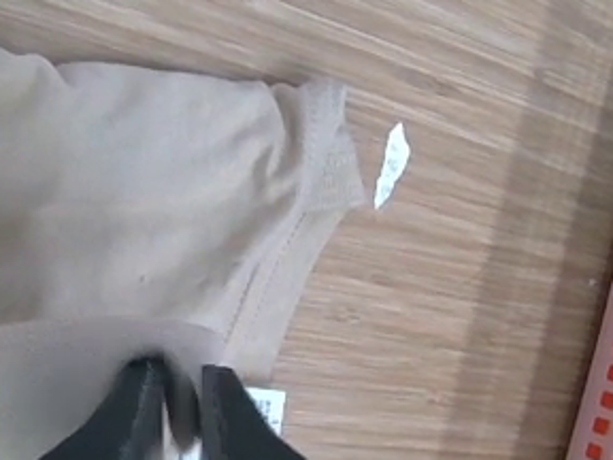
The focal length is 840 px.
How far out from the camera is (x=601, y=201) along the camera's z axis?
35.2cm

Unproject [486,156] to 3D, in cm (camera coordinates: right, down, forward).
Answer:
(6.4, -2.6, 31.3)

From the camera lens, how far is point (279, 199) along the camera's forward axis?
0.801ft

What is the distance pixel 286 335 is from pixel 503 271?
0.098 meters

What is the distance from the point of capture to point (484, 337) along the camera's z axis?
32.4 cm

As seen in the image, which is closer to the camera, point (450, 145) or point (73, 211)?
point (73, 211)

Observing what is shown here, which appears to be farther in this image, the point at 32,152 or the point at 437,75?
the point at 437,75

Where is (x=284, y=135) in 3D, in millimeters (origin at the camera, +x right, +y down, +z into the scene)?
(-7, -27, 243)

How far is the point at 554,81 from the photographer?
1.077 feet

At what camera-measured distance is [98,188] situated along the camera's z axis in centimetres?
22.6

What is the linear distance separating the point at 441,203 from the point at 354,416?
0.081 m

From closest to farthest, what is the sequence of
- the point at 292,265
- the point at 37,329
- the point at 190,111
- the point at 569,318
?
the point at 37,329 < the point at 190,111 < the point at 292,265 < the point at 569,318

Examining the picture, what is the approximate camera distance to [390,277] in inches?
11.61

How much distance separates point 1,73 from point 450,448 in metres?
0.215

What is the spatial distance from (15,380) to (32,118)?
0.068 m

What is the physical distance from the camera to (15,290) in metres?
0.217

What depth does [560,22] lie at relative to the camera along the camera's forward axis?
32.6cm

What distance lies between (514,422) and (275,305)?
0.419 ft

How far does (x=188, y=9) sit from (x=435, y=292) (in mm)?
135

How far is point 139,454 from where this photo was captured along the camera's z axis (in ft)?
0.356

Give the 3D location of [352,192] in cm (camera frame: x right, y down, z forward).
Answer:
(1.4, -1.1, 26.8)

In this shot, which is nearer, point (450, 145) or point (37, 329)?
point (37, 329)

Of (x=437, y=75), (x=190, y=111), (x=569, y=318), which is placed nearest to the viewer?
(x=190, y=111)
